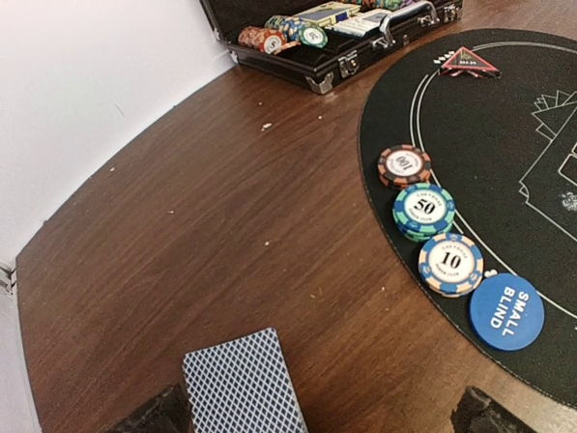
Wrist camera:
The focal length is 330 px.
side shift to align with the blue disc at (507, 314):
Right by 10.9 cm
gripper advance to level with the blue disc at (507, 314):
7.1 cm
